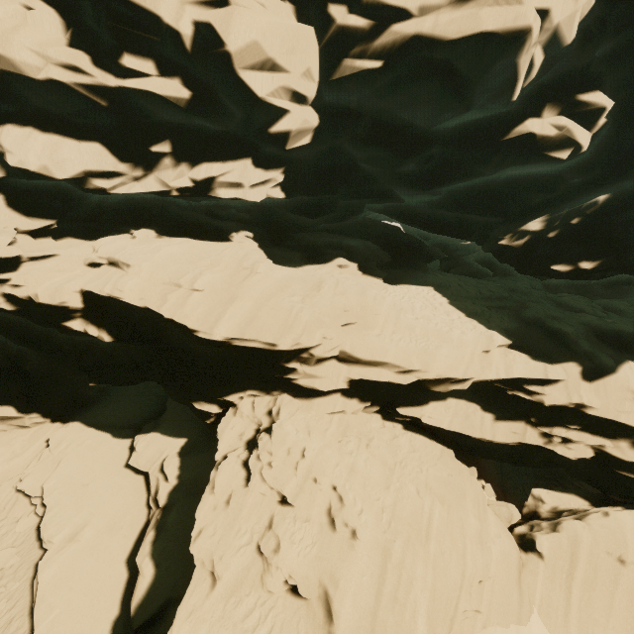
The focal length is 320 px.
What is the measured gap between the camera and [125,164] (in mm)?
10500

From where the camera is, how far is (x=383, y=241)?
19.6 metres

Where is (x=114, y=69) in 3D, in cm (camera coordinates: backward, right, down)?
(-902, -576, -703)

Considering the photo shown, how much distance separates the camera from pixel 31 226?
10.7 m

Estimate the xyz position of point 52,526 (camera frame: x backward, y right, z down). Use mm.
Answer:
(-12633, -10560, 8349)

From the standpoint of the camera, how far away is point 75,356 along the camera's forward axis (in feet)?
46.5

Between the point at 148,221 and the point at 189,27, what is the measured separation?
23.6 ft

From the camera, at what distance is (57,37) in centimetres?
861

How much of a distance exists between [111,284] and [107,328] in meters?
2.17

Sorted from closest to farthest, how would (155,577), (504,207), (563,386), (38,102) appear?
(38,102) < (155,577) < (563,386) < (504,207)

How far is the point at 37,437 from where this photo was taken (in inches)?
685

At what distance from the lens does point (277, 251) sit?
14.9m

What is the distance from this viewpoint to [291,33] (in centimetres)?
935

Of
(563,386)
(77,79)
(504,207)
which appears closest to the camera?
(77,79)

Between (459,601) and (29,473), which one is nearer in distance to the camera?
(459,601)

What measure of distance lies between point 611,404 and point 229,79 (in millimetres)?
16336

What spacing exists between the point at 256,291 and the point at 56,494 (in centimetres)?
1289

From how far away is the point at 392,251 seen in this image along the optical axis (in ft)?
64.3

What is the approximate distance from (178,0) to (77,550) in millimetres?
18434

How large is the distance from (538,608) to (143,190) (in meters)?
19.1

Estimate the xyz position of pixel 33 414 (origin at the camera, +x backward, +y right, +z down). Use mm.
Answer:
(-17188, -15388, 5291)

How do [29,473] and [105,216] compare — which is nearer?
[105,216]

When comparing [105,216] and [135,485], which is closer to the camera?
[105,216]
